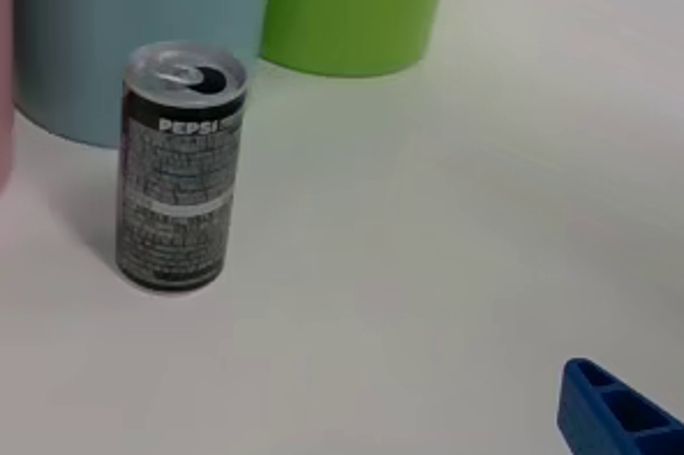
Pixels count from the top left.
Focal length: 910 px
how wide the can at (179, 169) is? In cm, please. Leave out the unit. 5.2
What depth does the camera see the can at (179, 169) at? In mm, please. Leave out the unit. 375
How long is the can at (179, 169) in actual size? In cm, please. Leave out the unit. 11.2
